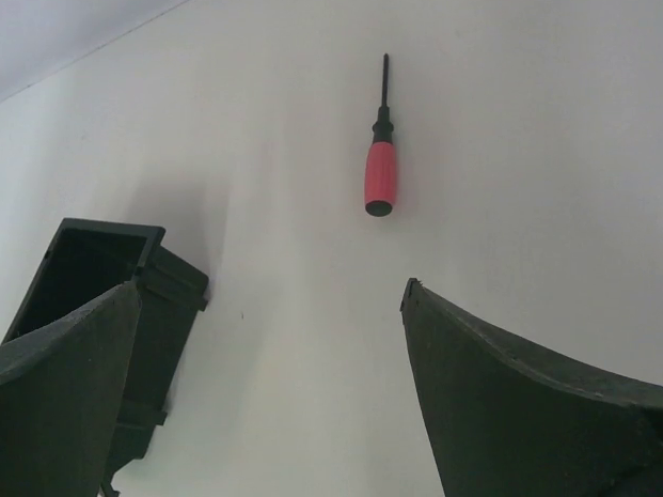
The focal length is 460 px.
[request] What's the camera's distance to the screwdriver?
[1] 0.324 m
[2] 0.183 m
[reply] [1]
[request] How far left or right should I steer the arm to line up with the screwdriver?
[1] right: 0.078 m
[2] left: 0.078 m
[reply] [1]
